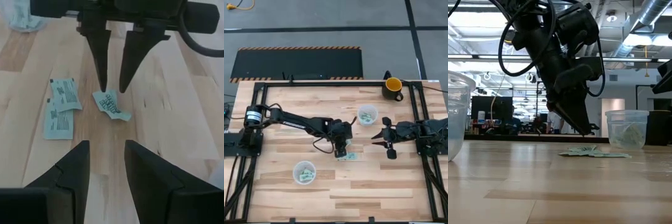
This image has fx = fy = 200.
Can you tell how far the curled sachet at (111, 104) is from the camera, in centimeters? Answer in JSON.

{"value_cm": 27.3}

Straight-line distance, the spot at pixel (87, 15) to the spot at pixel (51, 118), in centimeters? Answer in JSON.

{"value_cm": 12.5}

So how far away from us is the spot at pixel (121, 115) in this picture, in centimeters? Answer in JSON.

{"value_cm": 26.5}

Give me the range from the camera to the spot at pixel (67, 75). (Unit: centimeters) Answer in JSON.

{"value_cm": 29.8}

What depth would a depth sensor at the camera report for the spot at pixel (73, 32), in centimeters? Answer in JSON.

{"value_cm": 37.3}

If you measured from the camera, would the spot at pixel (51, 118) or the spot at pixel (87, 15) be closer? Answer in JSON.

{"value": "spot at pixel (87, 15)"}

Compute the depth of the spot at pixel (107, 125) in camera coordinates. (Unit: centimeters) Answer in JSON.

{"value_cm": 25.3}

Looking at this photo, what's the depth of the spot at pixel (60, 119), in centimeters? Answer in JSON.

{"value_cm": 24.5}

